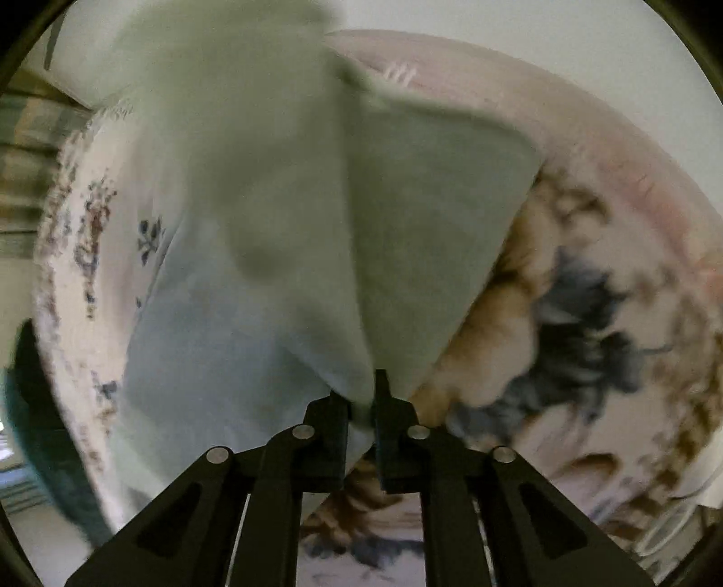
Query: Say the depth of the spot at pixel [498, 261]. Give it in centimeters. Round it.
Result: I'd estimate 17 centimeters.
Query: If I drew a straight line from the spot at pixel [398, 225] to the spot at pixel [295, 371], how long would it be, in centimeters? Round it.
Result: roughly 11 centimeters
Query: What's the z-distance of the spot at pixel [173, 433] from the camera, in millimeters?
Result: Depth: 211 millimeters.
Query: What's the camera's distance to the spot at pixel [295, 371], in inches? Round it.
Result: Looks like 7 inches.
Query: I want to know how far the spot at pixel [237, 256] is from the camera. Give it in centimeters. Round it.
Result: Around 18 centimeters.
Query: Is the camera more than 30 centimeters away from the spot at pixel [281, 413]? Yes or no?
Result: No
